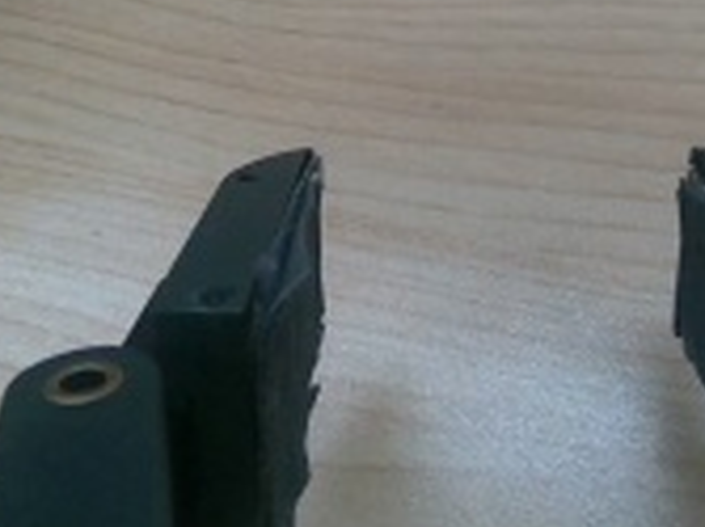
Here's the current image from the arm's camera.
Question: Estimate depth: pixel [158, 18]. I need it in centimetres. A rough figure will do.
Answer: About 16 cm.

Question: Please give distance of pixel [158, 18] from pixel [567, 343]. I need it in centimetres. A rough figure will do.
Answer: About 9 cm, straight-line.

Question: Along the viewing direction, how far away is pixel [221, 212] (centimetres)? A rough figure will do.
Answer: That's 9 cm.

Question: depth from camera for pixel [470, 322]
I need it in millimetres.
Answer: Estimated at 127 mm.

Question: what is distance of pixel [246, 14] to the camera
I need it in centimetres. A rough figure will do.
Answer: The camera is 16 cm from pixel [246, 14].

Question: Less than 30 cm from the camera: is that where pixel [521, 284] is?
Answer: Yes.

